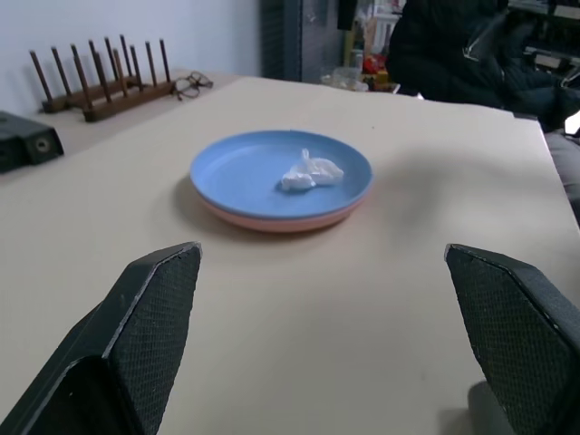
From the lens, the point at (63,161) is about 45.0 cm away.
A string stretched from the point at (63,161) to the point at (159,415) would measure 47.6 cm.
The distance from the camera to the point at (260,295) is 26.4 cm.
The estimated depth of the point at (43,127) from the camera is 43.6 cm.
